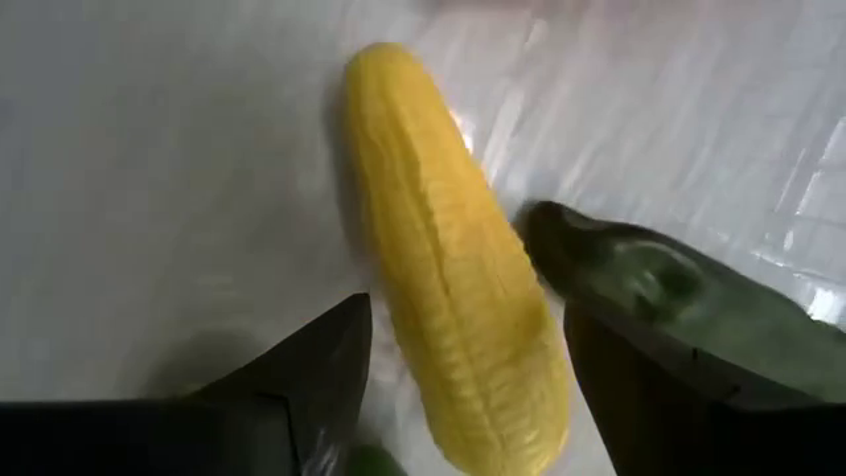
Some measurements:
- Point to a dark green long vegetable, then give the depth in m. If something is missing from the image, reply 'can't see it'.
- (x=661, y=283), 0.123m
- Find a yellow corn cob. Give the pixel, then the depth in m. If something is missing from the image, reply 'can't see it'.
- (x=436, y=266), 0.100m
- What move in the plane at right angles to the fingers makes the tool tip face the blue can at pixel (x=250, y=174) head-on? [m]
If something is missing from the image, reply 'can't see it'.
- can't see it
